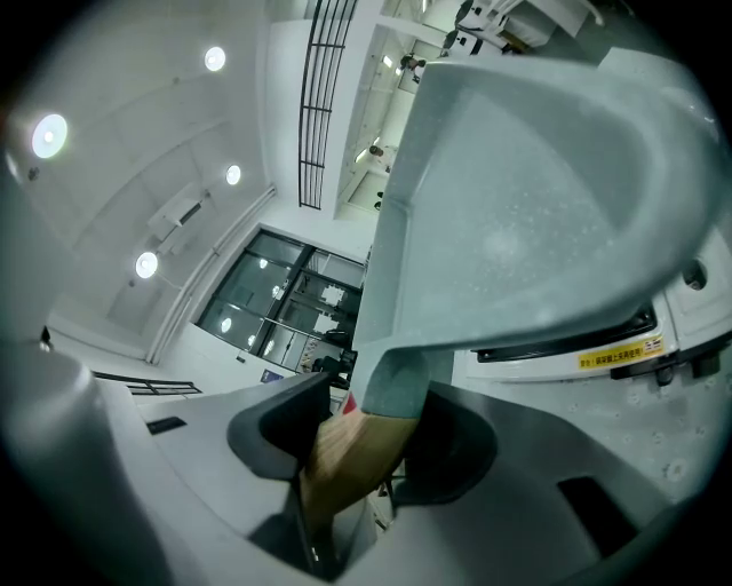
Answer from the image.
which is nearer, the surface at (331, 277) or the surface at (386, 445) the surface at (386, 445)
Camera-to-surface at (303, 160) range? 3.82 metres
Say the depth of the surface at (227, 270). 3.88 metres
The surface at (267, 258) further away than the surface at (256, 359)? Write 1 for yes and 0 for no. 1
The surface at (504, 387) — depth? 0.21 metres
Please determine how far apart the surface at (227, 270) and the surface at (303, 160) are. 3.57 metres
